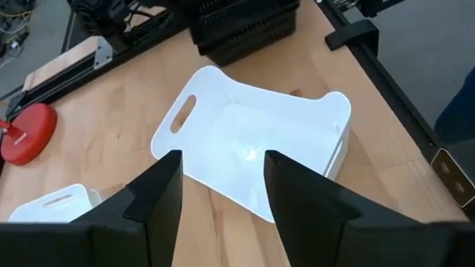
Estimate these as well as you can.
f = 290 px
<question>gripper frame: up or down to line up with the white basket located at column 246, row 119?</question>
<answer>Down</answer>
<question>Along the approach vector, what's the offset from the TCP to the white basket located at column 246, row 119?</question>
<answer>About 10.5in</answer>
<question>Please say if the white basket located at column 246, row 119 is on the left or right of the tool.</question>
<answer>Right</answer>
